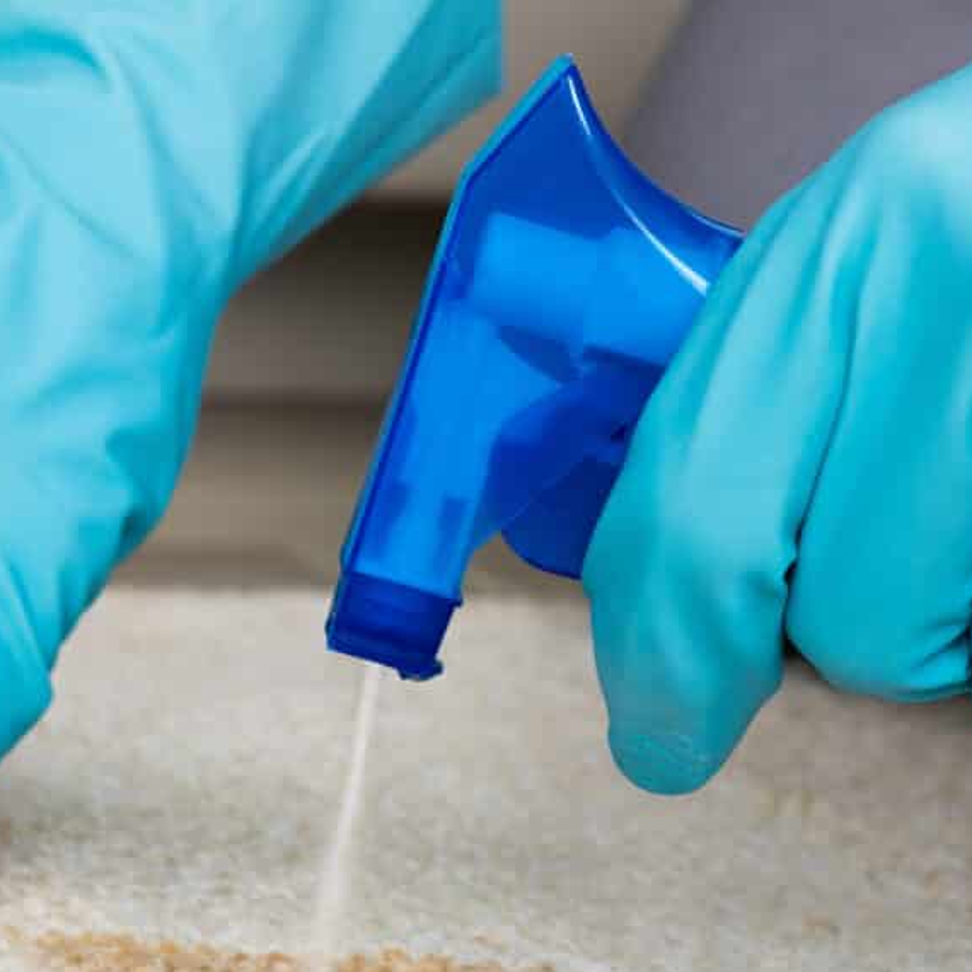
- I'd like the distance from the camera to the blue spray nozzle. I need it in inches. Digits only.
= 19.0
- How far back from the lens is pixel 70,72 (inches)? Digits only.
= 24.3
- How far does pixel 954,478 lie from the point of view of this shot (inches)? Digits only.
= 18.5
- How far off is pixel 428,512 from whoever took this picture (inches)? Digits only.
= 18.9
- What's the depth of pixel 940,398 in this frame (inches)? Digits only.
= 18.4
- How much is the distance from pixel 940,398 to the blue spray nozzle at 519,372 (inches)? Digits only.
= 2.1
